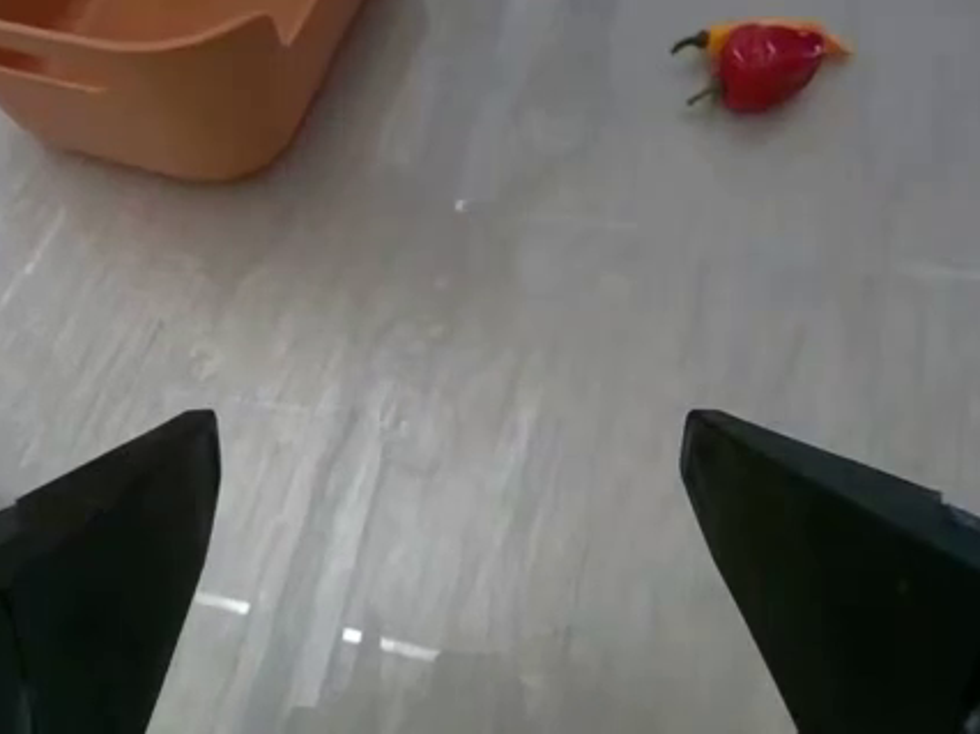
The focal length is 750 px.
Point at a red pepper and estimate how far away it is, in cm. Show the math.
Pixel: (771, 58)
Edges: (723, 48), (797, 93)
Size in pixels = √((797 − 723)² + (93 − 48)²) = 87 px
Physical size ≈ 3.1 cm
Depth = focal length × physical size ÷ size in pixels = 750 × 3.1 ÷ 87 = 26.7 cm
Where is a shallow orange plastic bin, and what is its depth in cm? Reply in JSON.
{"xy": [141, 21], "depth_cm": 31.6}
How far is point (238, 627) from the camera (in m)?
0.208
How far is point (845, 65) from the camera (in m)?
0.277
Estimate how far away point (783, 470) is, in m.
0.084
